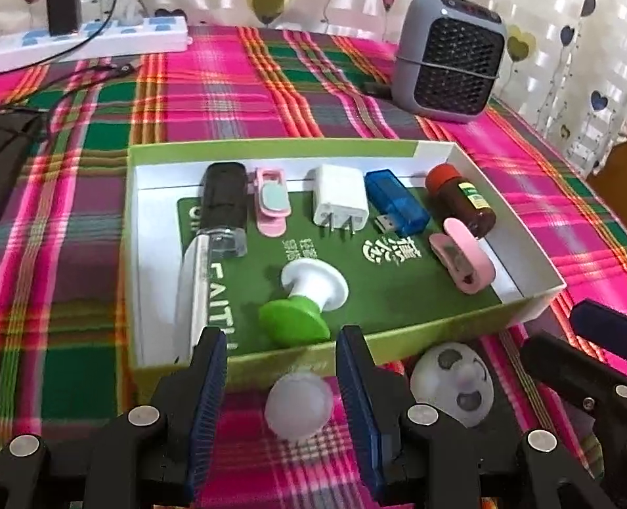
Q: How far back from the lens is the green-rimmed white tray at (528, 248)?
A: It's roughly 0.239 meters from the lens.
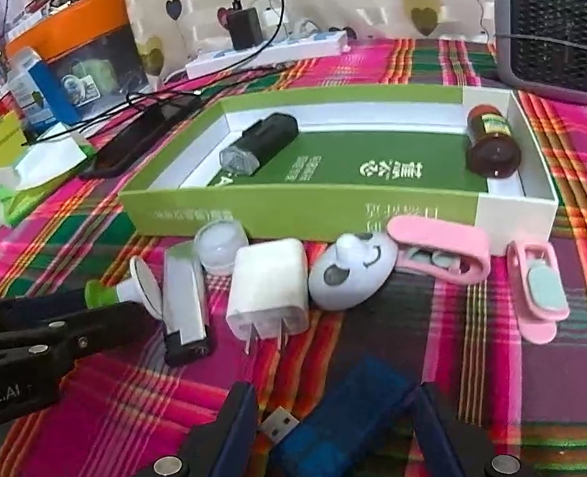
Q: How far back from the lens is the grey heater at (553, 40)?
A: It's roughly 0.257 meters from the lens.
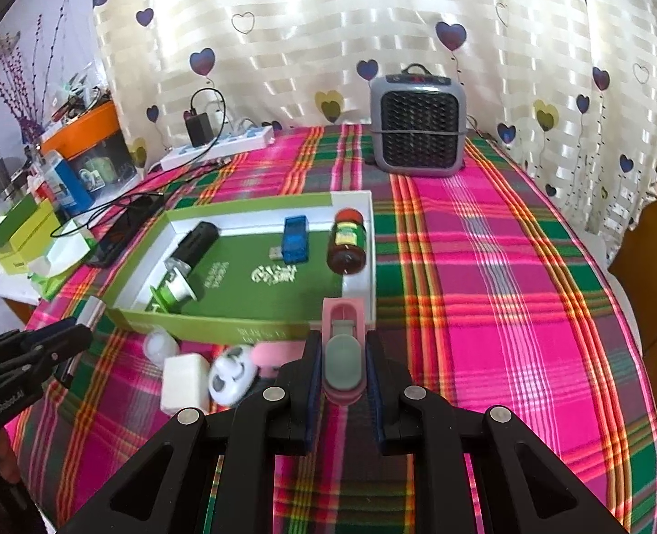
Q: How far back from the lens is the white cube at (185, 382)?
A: It's roughly 0.154 meters from the lens.
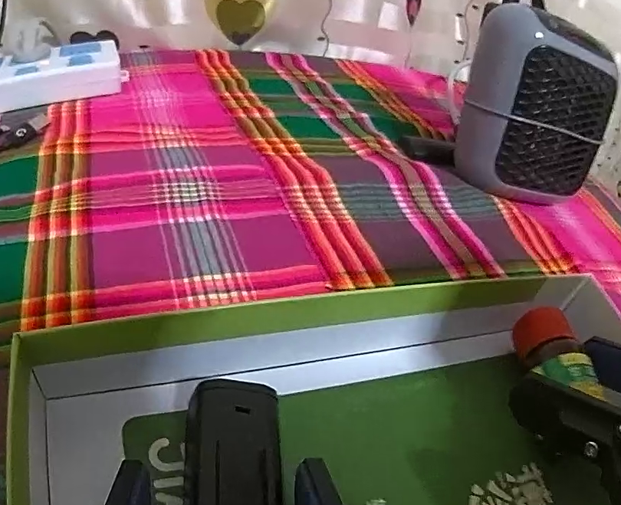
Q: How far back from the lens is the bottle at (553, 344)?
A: It's roughly 0.167 meters from the lens.
